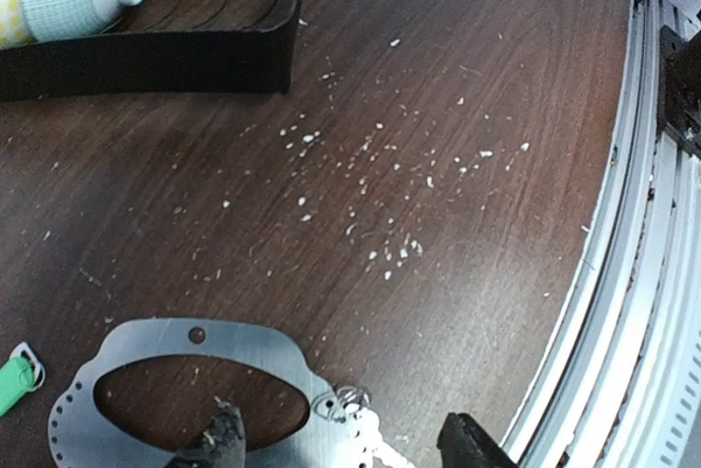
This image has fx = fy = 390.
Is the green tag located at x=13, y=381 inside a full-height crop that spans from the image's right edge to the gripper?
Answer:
No.
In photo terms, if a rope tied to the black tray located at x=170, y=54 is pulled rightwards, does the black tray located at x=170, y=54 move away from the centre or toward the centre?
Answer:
Toward the centre.
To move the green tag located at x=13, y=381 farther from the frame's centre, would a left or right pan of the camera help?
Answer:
Right.
